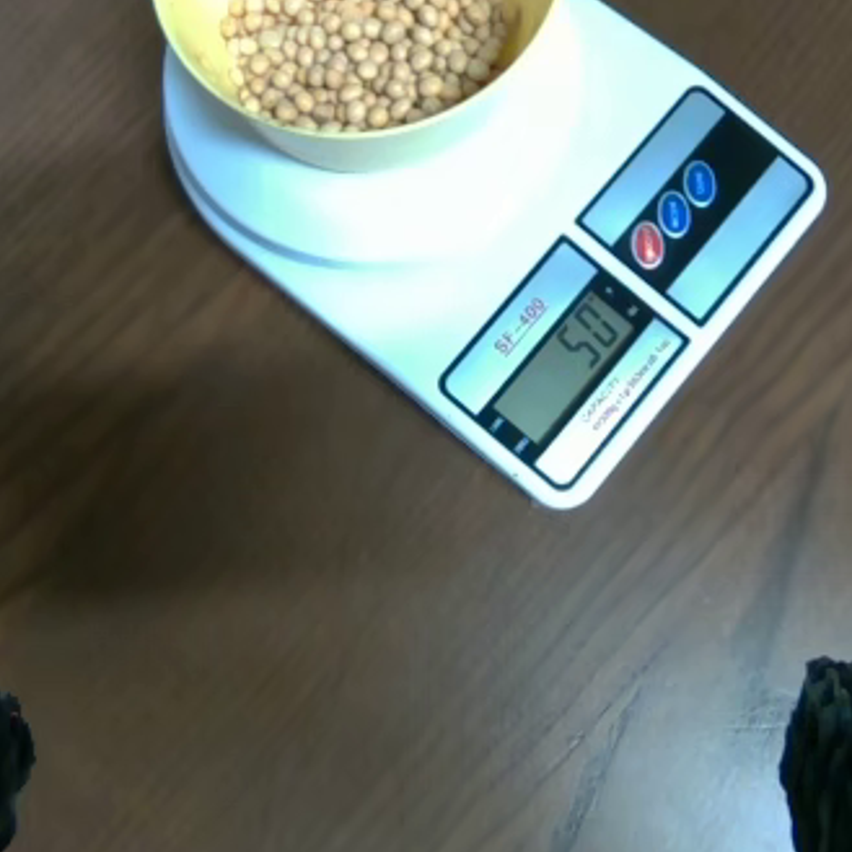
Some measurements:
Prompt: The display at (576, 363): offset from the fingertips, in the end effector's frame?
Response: right 55 millimetres / down 30 millimetres / forward 187 millimetres

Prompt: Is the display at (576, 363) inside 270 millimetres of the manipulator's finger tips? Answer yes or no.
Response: yes

